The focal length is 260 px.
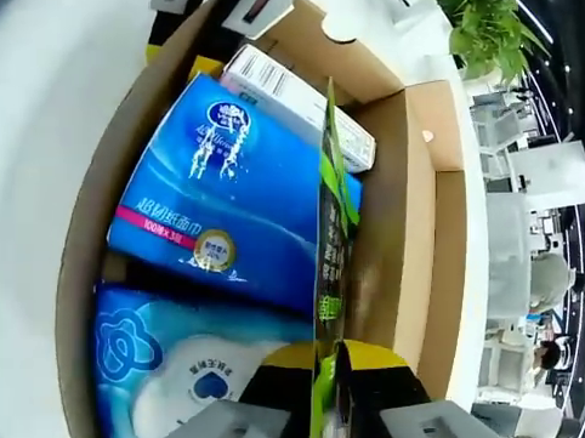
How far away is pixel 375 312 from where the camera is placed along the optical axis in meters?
0.140

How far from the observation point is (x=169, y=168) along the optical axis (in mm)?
99

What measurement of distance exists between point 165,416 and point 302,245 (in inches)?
4.35

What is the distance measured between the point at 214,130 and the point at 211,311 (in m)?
0.085

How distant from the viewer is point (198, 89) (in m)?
0.112

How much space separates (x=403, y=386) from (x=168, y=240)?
10.4 centimetres

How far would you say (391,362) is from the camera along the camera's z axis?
0.081 metres

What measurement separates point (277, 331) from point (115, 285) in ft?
0.272

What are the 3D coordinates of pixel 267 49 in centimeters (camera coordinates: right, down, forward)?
(-2.1, -12.4, 15.7)

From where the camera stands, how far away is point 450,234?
0.253 meters

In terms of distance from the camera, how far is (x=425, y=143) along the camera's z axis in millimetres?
231

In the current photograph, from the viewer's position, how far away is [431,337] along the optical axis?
22.6 centimetres

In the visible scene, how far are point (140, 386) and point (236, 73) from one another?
15.8 cm

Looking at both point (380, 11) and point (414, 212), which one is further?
point (380, 11)

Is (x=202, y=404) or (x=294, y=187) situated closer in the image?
(x=202, y=404)

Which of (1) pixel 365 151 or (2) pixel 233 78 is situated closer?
(2) pixel 233 78

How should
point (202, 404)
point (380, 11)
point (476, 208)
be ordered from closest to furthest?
point (202, 404) < point (380, 11) < point (476, 208)

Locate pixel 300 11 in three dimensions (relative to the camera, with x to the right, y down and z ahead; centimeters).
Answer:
(0.1, -13.7, 12.8)

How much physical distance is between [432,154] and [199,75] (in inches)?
9.96

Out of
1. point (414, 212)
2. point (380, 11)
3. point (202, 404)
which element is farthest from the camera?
point (380, 11)

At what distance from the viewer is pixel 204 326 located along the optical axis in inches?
4.06

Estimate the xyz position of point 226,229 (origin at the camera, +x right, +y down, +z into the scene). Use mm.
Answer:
(-29, 5, 111)

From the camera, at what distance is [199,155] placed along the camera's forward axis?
10.8 cm
